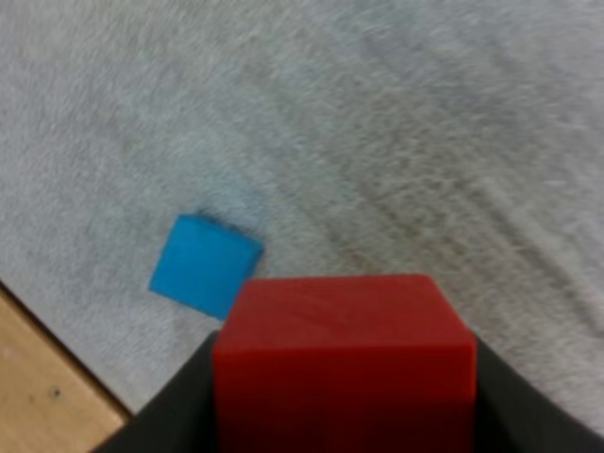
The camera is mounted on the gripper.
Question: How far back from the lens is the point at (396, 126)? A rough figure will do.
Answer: 0.31 m

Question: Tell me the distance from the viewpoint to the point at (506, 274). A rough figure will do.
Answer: 0.31 m

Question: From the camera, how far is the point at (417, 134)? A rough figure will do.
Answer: 0.31 m

